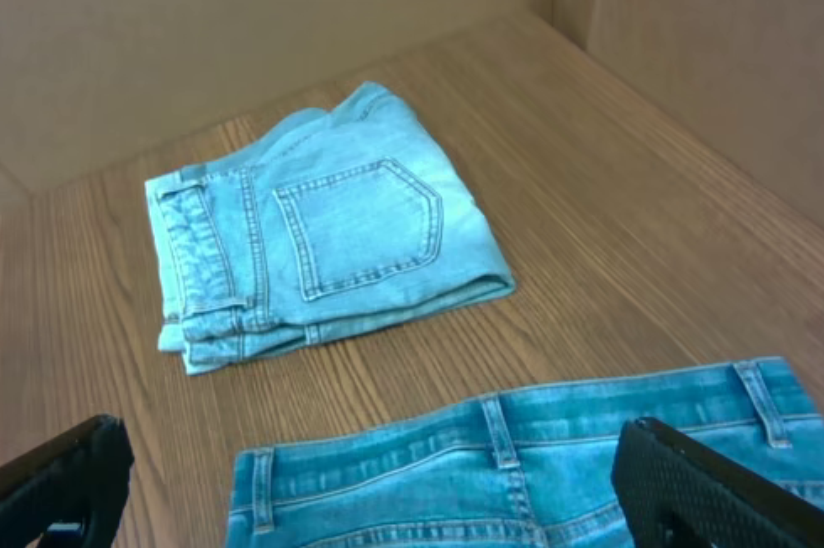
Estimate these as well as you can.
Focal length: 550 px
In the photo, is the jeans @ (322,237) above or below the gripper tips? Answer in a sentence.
The jeans @ (322,237) appears above the gripper tips in the photo.
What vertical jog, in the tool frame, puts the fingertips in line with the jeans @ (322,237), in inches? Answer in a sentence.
For the arm to point straight at the jeans @ (322,237), its up/down shift in gripper coordinates is 4.5 inches down.
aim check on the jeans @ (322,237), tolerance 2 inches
no
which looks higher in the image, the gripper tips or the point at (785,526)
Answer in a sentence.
The gripper tips are higher in the image.
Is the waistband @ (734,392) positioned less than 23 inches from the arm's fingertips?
yes
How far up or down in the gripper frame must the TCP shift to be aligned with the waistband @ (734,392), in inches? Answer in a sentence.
In gripper coordinates, the vertical correction needed to align with the waistband @ (734,392) is 6.0 inches down.
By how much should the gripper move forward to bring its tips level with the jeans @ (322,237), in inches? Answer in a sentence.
Only counting the approach direction, the jeans @ (322,237) are forward of the fingertip plane by 14.0 inches.
